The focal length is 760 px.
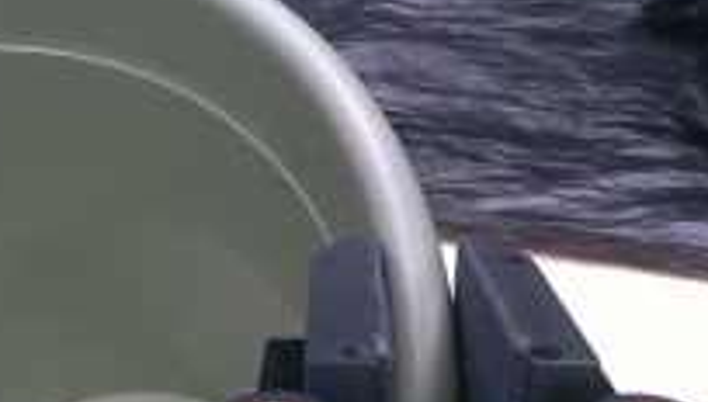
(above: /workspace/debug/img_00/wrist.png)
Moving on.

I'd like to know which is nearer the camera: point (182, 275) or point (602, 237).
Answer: point (182, 275)
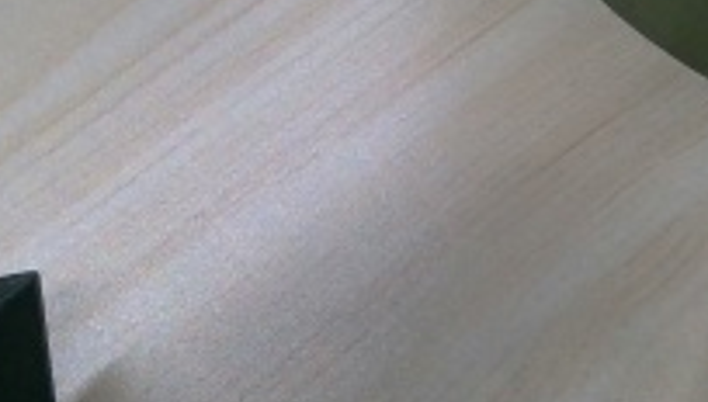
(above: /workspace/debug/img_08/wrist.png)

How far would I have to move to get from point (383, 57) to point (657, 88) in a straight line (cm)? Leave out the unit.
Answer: 5
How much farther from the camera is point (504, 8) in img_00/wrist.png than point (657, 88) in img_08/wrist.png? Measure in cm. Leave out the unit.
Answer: 31
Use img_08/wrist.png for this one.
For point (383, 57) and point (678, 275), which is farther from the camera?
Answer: point (383, 57)
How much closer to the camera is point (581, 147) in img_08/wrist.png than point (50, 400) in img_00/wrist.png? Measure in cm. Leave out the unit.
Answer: 11
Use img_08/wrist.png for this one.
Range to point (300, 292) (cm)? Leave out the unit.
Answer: 11
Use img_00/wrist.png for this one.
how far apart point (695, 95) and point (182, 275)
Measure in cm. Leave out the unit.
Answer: 29
